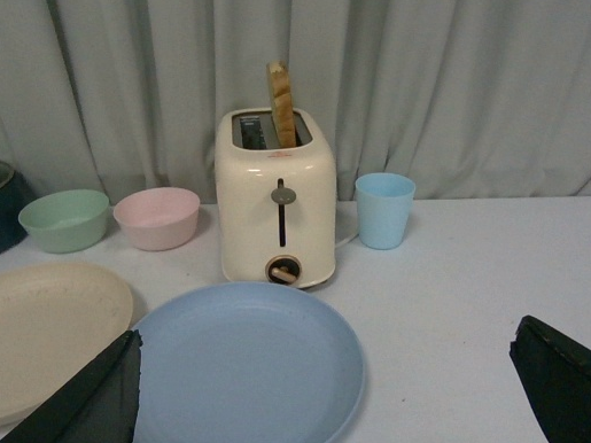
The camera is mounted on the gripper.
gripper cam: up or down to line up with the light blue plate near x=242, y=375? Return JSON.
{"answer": "down"}
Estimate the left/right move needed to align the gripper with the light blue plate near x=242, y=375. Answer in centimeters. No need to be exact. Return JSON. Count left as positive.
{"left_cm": 3}
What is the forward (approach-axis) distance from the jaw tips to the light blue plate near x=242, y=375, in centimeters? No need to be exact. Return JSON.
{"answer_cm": 22}
